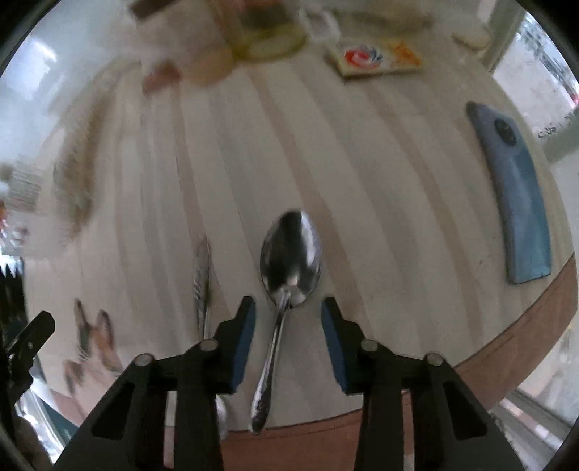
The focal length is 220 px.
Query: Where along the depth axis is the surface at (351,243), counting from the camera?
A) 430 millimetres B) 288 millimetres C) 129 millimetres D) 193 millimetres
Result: C
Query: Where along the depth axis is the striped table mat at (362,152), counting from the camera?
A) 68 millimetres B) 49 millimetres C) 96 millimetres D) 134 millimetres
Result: D
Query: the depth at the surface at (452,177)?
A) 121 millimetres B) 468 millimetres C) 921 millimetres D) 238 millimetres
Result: A
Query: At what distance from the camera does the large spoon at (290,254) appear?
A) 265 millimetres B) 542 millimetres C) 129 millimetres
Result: C
